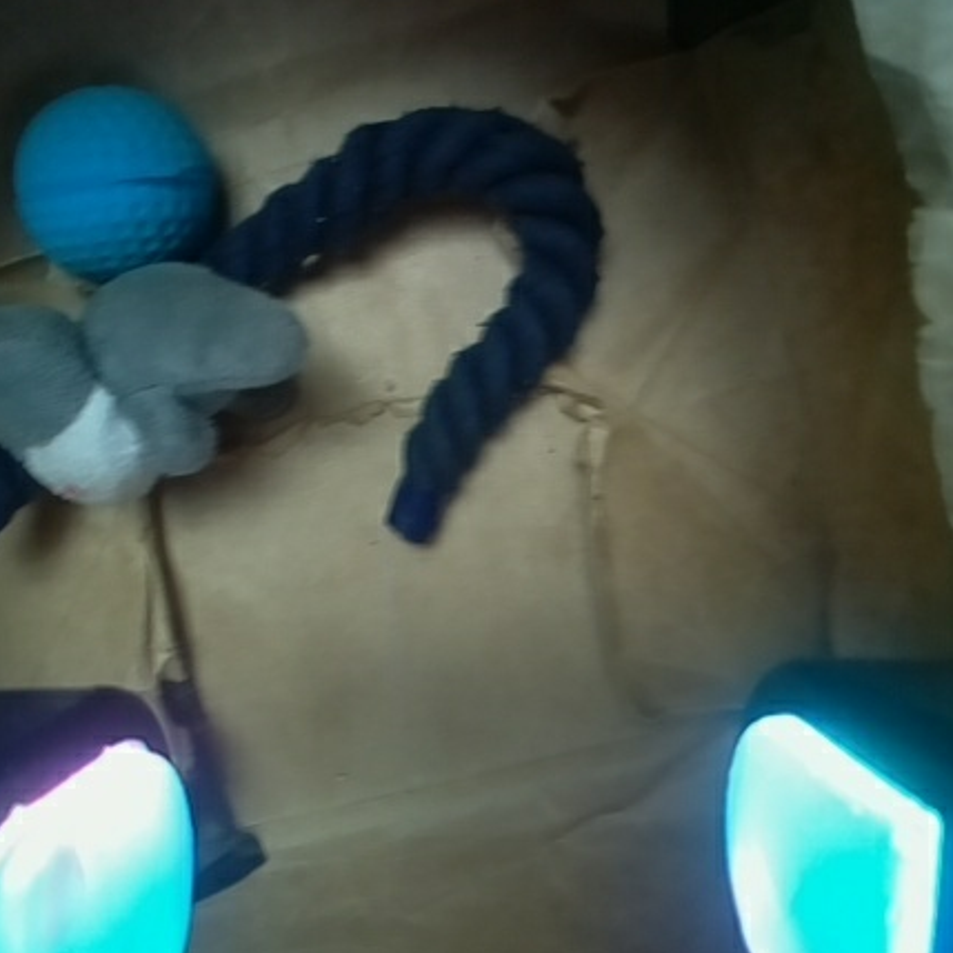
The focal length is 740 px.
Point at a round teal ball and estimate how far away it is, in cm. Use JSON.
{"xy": [116, 176], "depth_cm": 14.0}
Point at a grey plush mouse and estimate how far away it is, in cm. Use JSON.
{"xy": [105, 372], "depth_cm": 12.8}
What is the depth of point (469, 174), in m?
0.151
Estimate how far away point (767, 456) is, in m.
0.169
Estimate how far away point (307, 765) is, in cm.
18.1
